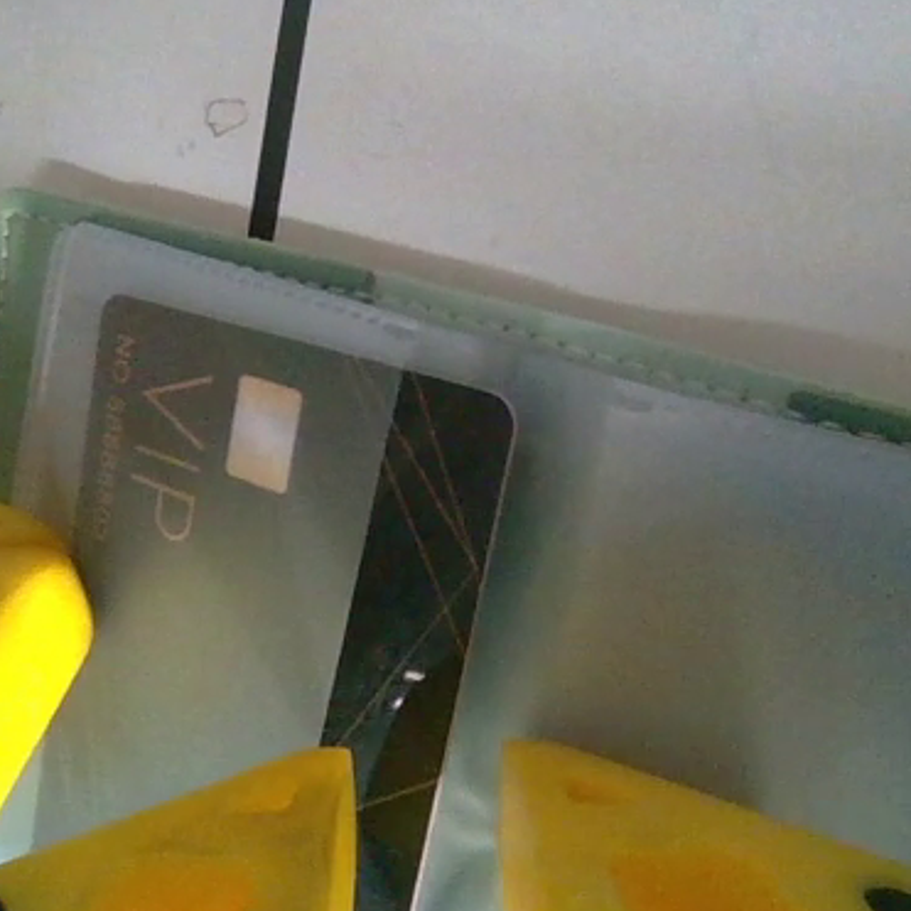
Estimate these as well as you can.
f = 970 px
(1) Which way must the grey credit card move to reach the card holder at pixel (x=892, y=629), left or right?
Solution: right
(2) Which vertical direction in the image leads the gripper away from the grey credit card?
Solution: down
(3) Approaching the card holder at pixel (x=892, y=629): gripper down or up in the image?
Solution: up
